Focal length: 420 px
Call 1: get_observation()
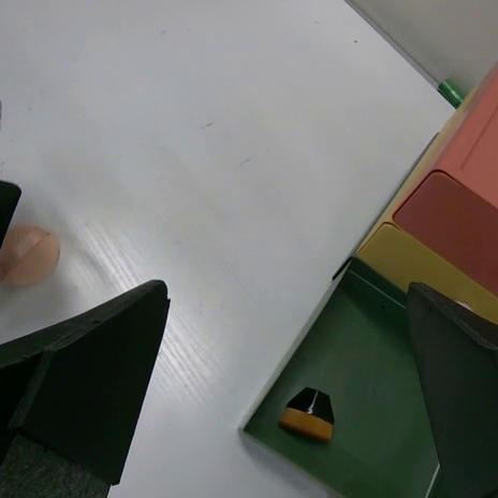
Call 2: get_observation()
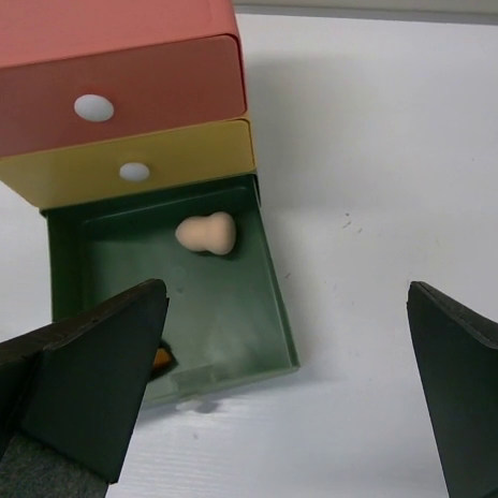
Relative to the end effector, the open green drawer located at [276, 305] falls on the left.
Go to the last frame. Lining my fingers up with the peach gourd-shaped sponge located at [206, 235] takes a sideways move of 8.4 centimeters left.
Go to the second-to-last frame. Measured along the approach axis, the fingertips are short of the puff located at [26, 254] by 14.9 centimeters.
